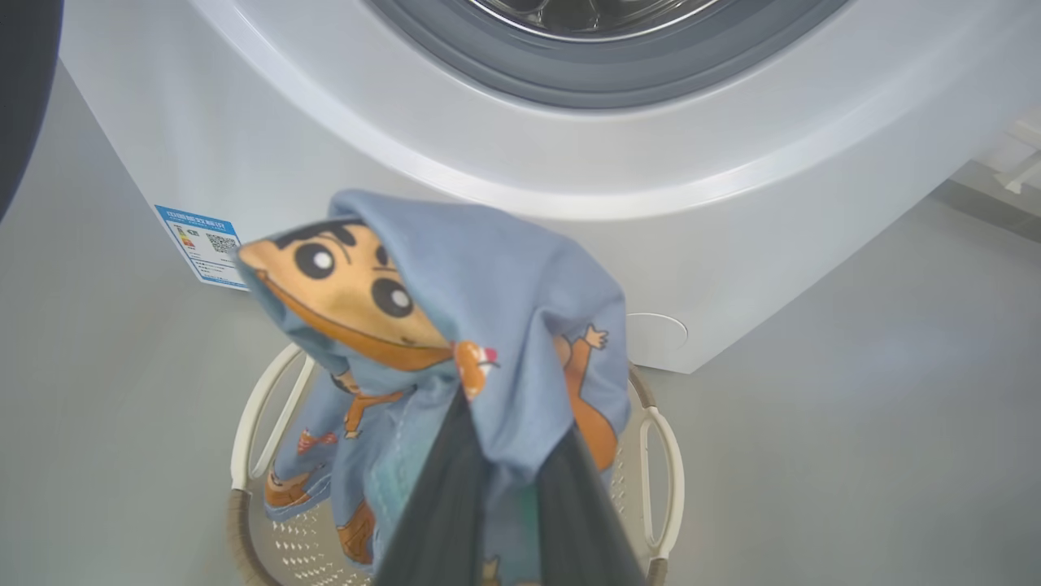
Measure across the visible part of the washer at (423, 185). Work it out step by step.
Real size ≈ 58.1 cm
Edges: (138, 185), (934, 185)
Apparent size = 934 − 138 = 796 px
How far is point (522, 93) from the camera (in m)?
0.254
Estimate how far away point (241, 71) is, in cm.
23.2
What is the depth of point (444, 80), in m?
0.250
